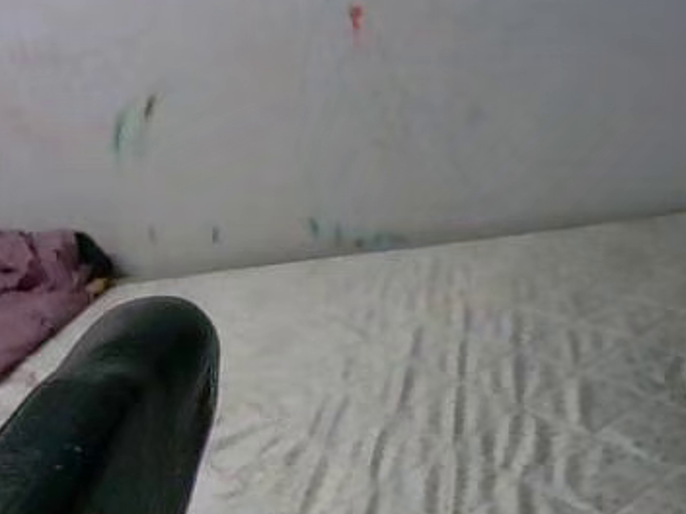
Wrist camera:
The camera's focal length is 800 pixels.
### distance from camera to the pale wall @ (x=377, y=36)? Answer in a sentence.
In this image, the depth of the pale wall @ (x=377, y=36) is roughly 1.29 metres.

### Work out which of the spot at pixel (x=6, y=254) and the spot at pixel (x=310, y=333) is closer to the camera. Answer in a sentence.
Comparing the spot at pixel (x=6, y=254) with the spot at pixel (x=310, y=333), the nearer to the camera is the spot at pixel (x=310, y=333).

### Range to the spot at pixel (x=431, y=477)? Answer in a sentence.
The z-distance from the camera to the spot at pixel (x=431, y=477) is 0.75 metres.

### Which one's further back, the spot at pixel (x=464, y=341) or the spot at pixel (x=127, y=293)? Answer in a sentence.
Between the spot at pixel (x=464, y=341) and the spot at pixel (x=127, y=293), the object deeper in the scene is the spot at pixel (x=127, y=293).

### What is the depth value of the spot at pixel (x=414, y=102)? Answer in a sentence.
In this image, the depth of the spot at pixel (x=414, y=102) is roughly 1.31 metres.

